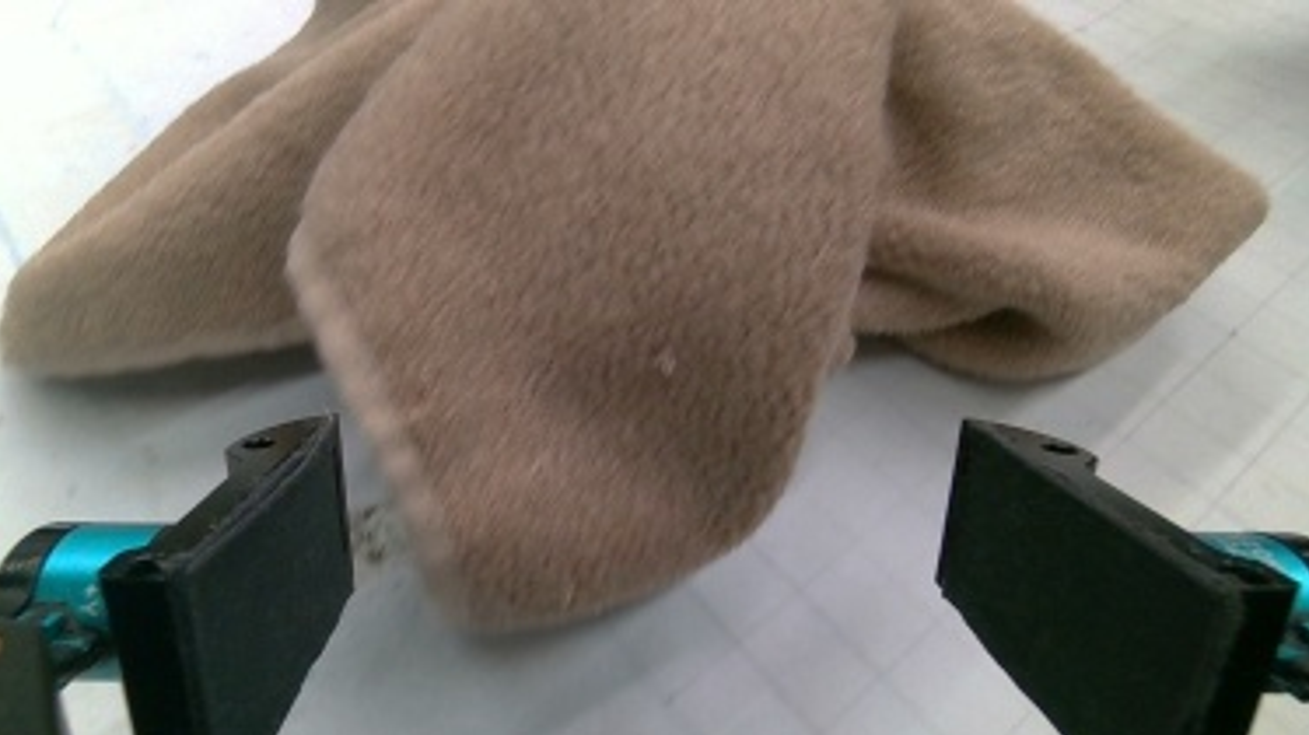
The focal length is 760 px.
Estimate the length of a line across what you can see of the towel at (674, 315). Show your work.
Real size ≈ 26.1 cm
Endpoints: (5, 315), (1160, 315)
Size in the image = 1160 − 5 = 1155 px
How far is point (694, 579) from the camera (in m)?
0.172
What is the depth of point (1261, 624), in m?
0.062
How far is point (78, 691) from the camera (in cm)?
15.4
